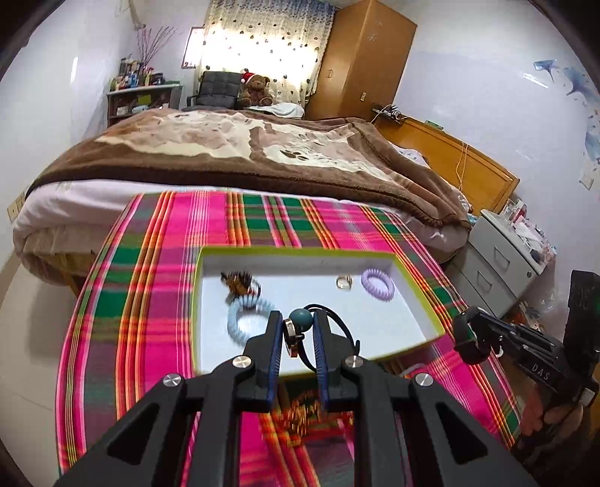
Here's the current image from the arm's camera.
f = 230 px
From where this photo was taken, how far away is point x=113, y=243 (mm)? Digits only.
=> 248
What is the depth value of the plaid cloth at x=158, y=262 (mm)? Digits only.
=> 254
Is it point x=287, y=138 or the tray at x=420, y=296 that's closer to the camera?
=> tray at x=420, y=296
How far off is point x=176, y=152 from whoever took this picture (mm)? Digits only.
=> 642
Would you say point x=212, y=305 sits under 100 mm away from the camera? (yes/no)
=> No.
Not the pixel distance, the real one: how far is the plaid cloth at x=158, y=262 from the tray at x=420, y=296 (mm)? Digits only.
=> 351
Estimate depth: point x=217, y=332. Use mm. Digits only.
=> 210
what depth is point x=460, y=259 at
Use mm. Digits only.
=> 895
